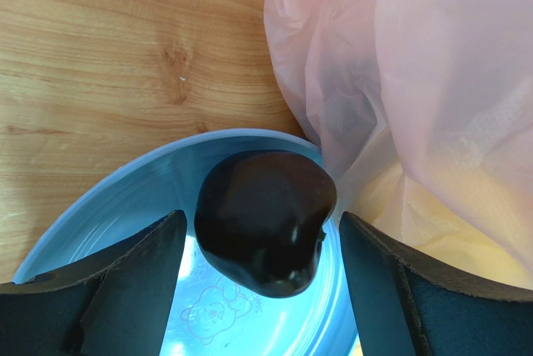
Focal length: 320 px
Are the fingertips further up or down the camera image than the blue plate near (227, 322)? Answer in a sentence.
The fingertips are further up in the camera image.
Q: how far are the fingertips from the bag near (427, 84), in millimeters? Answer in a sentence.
Right now, the bag near (427, 84) is 87 millimeters from the gripper tips.
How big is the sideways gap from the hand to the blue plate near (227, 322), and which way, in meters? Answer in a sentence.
The side-to-side move that centers the gripper on the blue plate near (227, 322) is 0.020 meters left.
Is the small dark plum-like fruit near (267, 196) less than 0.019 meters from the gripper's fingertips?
no
